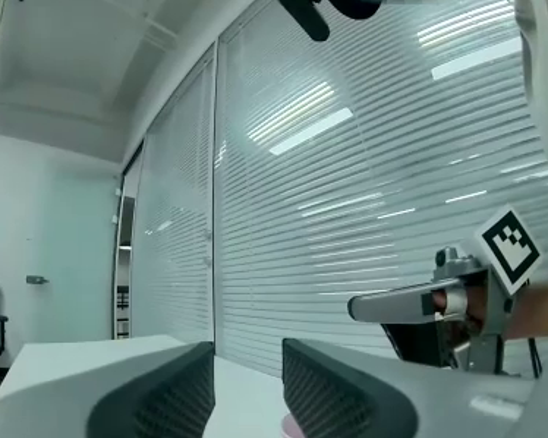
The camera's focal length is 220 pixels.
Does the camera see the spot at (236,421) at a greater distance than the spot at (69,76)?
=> No
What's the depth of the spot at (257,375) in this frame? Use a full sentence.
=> The spot at (257,375) appears at a camera distance of 0.531m.
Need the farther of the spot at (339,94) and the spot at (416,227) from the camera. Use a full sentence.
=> Between the spot at (416,227) and the spot at (339,94), the one that lies farther from the camera is the spot at (339,94).
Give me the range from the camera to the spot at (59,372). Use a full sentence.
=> From the viewpoint of this photo, the spot at (59,372) is 0.369m away.
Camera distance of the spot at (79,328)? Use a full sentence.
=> From the viewpoint of this photo, the spot at (79,328) is 1.655m away.
